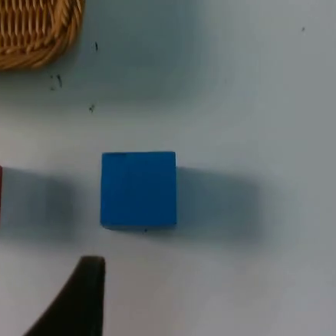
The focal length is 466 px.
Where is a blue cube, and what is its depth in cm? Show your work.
Pixel: (137, 188)
Opposite edges: (100, 191), (176, 191)
Apparent span = 176 - 100 = 76 px
Real span ≈ 4.9 cm
Distance = focal length · real span / apparent span = 466 · 4.9 / 76 = 30.0 cm
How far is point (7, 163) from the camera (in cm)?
36.8
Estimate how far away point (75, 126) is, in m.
0.37
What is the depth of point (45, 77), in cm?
38.0
